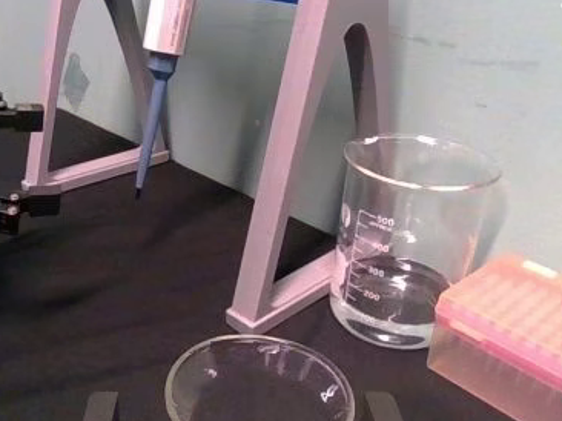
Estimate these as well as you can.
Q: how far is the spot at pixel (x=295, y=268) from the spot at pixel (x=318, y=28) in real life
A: 20.0 cm
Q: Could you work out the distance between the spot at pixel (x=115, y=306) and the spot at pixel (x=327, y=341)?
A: 14.6 cm
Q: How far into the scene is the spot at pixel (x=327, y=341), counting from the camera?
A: 39.8 cm
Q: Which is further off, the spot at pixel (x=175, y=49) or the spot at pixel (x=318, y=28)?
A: The spot at pixel (x=175, y=49)
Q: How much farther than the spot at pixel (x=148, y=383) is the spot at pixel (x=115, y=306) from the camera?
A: 6.4 cm
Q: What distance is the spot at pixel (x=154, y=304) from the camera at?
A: 41.5 cm
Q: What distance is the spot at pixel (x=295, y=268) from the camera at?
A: 47.8 cm
